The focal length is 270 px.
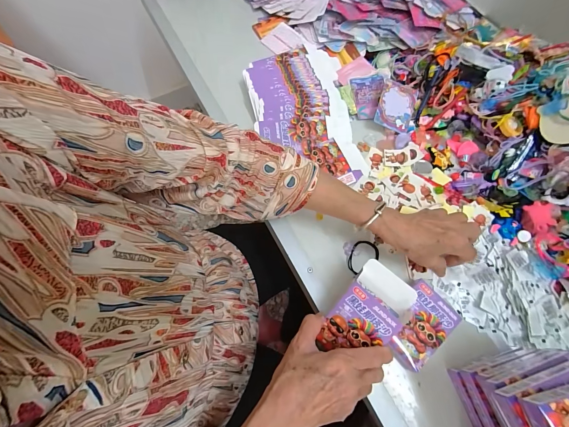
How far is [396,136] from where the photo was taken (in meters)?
0.458

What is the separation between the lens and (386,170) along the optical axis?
0.439m

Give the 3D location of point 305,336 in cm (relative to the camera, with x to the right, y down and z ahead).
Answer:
(2.3, 13.7, 30.0)

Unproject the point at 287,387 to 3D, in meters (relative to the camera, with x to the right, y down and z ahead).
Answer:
(0.003, 0.166, 0.255)

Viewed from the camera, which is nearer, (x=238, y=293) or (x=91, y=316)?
(x=91, y=316)

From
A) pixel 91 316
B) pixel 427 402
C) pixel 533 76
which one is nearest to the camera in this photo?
pixel 91 316

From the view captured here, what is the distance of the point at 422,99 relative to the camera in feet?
1.571

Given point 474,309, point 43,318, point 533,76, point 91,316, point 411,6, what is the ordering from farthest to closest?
point 411,6 → point 533,76 → point 474,309 → point 91,316 → point 43,318

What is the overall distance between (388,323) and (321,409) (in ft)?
0.355

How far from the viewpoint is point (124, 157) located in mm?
202

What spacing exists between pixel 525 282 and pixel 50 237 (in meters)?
0.503

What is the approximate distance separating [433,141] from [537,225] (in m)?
0.192

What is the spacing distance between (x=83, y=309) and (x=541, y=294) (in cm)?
50.0

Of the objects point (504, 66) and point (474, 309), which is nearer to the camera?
point (474, 309)

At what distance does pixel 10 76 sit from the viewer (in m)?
0.145

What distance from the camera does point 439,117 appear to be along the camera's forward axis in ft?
1.520

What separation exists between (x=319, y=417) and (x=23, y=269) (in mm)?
264

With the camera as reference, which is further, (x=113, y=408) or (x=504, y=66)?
(x=504, y=66)

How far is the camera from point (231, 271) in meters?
0.424

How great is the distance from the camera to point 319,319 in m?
0.322

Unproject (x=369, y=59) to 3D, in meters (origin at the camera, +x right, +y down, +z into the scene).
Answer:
(0.168, -0.304, 0.530)

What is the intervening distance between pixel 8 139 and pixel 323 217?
0.339 meters

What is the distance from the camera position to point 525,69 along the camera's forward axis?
409 millimetres
